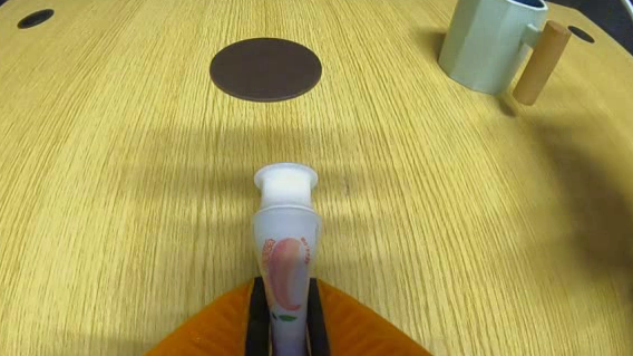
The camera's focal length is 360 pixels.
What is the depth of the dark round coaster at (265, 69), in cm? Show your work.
True span: about 9.4 cm
Opposite edges: (208, 70), (321, 70)
Span in the image = 321 - 208 = 113 px
Distance = focal length * true span / span in the image = 360 * 9.4 / 113 = 29.9 cm
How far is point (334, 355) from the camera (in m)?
0.087
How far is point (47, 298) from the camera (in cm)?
15.3
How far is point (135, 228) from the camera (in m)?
0.189
